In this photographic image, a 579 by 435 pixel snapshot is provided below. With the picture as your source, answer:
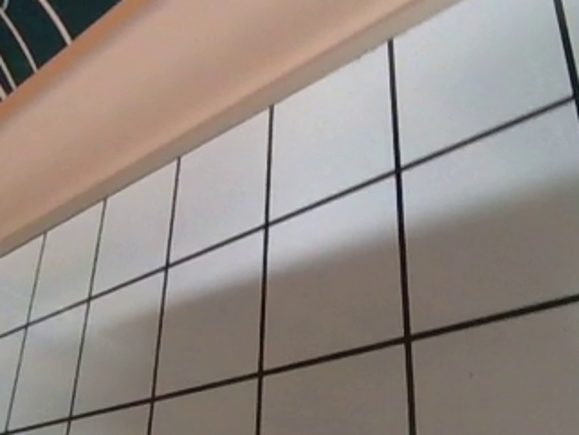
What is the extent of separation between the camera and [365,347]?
0.373 m

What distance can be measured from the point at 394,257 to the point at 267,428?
0.388 feet

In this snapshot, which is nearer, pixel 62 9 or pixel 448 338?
pixel 448 338

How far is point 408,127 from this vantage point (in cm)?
41.6

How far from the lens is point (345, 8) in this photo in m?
0.485

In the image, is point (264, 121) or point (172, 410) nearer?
point (172, 410)

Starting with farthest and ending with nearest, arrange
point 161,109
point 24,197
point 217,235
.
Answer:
point 24,197, point 161,109, point 217,235

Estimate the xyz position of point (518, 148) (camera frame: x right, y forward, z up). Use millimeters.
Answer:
(112, 361, 33)

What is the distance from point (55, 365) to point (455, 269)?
0.366 metres

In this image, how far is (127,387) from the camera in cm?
49.6

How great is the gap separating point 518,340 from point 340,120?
0.193 m

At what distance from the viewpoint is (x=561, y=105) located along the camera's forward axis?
1.162ft

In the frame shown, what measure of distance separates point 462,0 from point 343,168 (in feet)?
0.386

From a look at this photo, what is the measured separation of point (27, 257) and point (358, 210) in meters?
0.411

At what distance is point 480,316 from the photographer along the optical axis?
1.104ft

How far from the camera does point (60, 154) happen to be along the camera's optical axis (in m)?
0.639

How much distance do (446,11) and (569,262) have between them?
0.183 metres

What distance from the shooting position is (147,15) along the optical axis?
1.627ft

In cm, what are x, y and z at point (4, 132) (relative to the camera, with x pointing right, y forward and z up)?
(-25.3, 61.7, 7.5)

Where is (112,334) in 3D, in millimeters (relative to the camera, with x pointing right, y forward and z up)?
(-136, 534, -90)

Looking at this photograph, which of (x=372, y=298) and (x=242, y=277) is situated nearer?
(x=372, y=298)

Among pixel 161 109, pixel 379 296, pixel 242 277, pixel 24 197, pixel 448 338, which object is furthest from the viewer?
pixel 24 197

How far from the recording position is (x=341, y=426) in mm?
362
